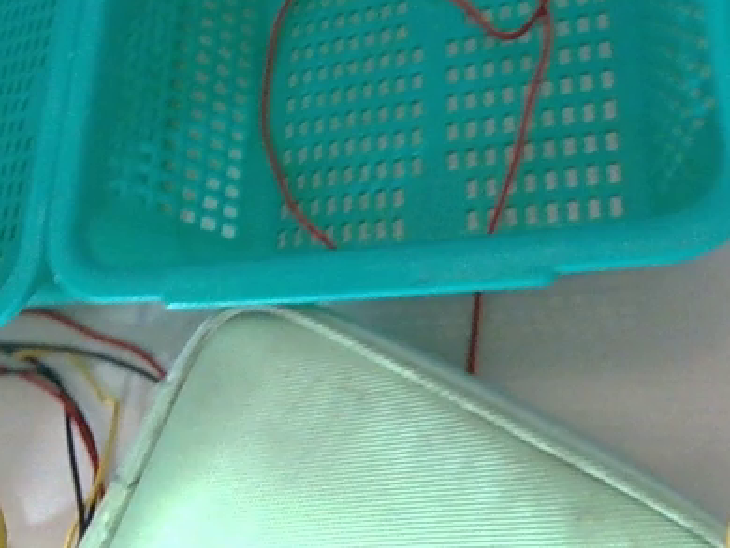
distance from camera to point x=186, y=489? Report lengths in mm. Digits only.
262
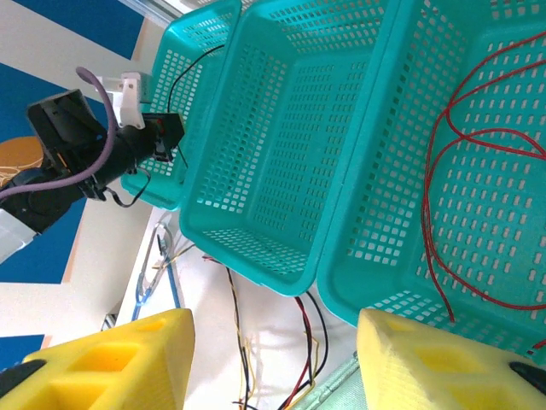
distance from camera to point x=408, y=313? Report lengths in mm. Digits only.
289
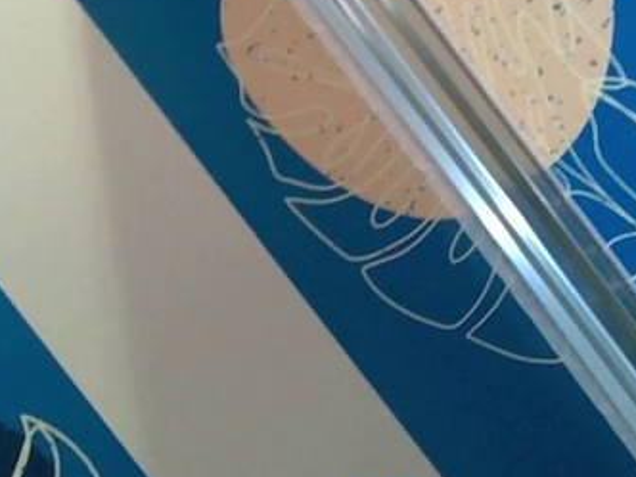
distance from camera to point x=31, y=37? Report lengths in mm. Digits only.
371
